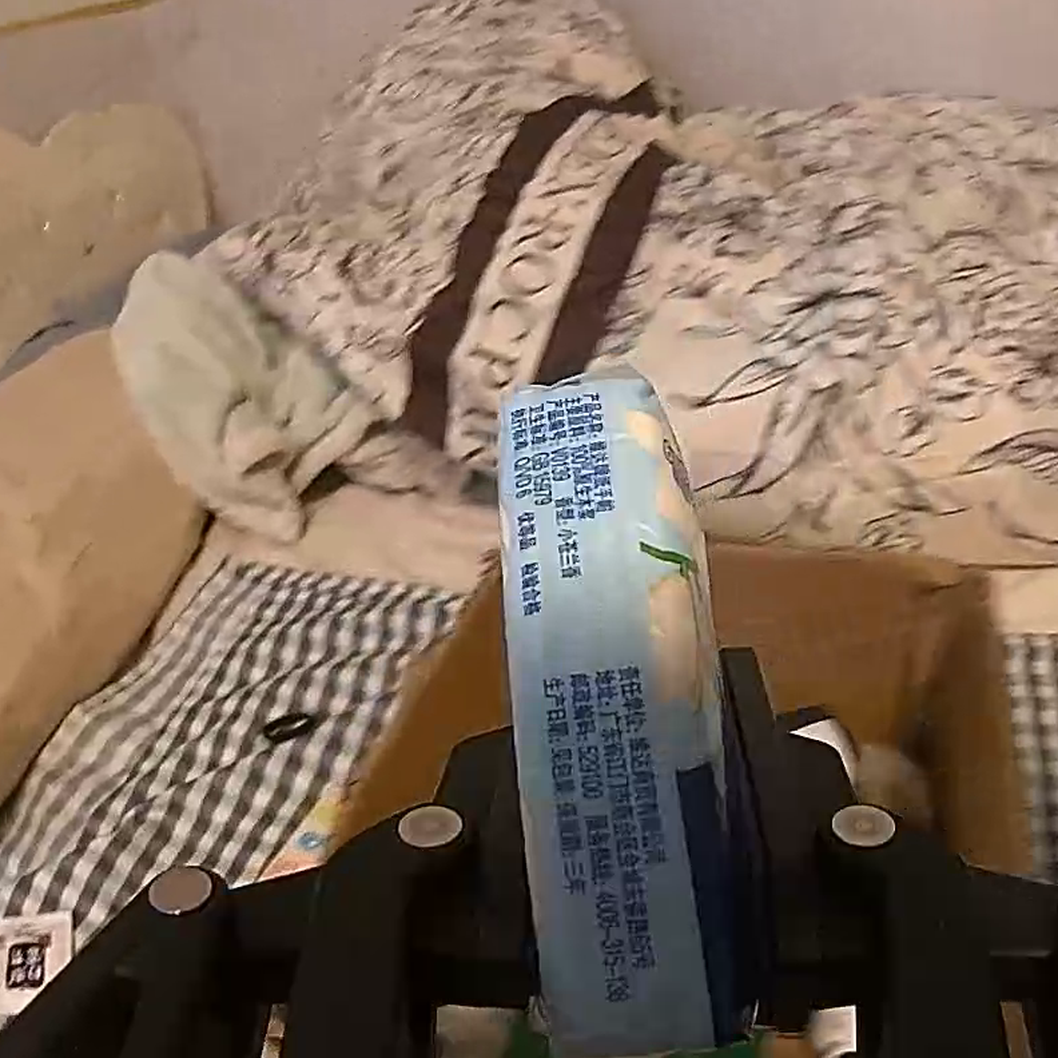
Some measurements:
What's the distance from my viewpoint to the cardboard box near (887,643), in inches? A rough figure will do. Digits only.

15

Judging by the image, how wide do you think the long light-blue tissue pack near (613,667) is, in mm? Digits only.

20

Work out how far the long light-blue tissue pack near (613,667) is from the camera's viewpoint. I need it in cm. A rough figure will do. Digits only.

7

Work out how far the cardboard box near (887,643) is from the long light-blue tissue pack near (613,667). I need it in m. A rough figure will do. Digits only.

0.32

